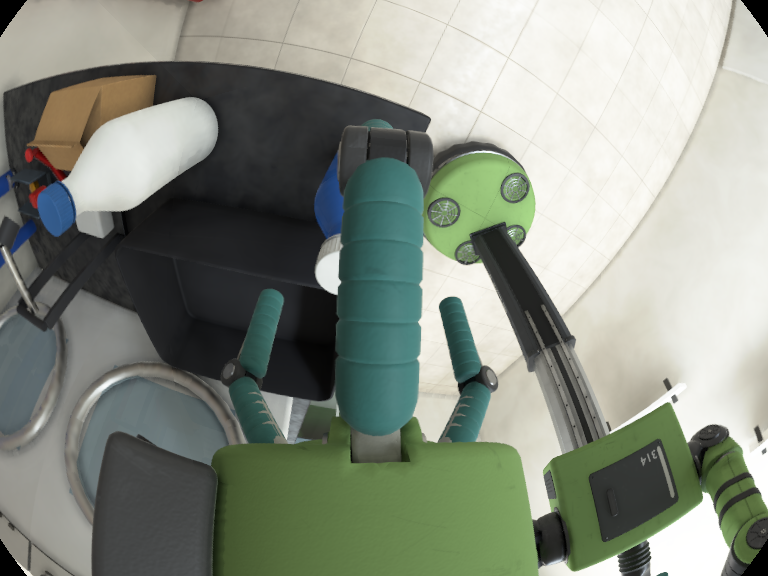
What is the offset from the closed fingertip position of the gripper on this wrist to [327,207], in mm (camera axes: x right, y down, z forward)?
(-33, -45, 65)

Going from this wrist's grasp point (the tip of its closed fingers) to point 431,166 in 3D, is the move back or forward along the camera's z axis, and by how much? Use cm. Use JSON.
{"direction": "back", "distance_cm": 8.7}

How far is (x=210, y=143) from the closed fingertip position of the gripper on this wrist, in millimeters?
318

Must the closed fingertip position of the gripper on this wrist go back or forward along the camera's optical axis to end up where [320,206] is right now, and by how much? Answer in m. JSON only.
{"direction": "forward", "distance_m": 0.075}

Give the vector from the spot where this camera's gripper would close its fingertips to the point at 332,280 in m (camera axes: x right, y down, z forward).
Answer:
(-0.022, 0.010, 0.032)

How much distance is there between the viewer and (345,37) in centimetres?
77.4

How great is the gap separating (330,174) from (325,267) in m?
0.10

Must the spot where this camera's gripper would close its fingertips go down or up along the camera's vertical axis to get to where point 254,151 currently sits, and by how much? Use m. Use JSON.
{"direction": "up", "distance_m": 0.172}

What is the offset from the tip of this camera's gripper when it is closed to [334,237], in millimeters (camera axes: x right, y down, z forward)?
(-21, -16, 33)

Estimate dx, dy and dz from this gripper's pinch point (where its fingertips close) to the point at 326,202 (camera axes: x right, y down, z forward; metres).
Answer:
(-0.034, -0.050, 0.068)

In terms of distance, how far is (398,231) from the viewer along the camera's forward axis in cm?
4.0

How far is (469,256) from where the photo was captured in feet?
4.02

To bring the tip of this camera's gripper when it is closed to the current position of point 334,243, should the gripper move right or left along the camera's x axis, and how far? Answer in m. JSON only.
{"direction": "left", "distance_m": 0.020}

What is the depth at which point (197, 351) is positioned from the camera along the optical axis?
1.544ft

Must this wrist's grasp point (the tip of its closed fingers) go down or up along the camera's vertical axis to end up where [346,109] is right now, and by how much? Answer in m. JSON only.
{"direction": "up", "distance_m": 0.206}

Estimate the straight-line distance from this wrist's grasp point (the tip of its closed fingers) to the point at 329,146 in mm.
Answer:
264

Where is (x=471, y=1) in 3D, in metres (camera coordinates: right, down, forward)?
(0.355, -1.163, 0.645)

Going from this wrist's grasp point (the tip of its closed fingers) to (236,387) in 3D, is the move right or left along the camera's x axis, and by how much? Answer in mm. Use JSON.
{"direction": "left", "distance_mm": 53}
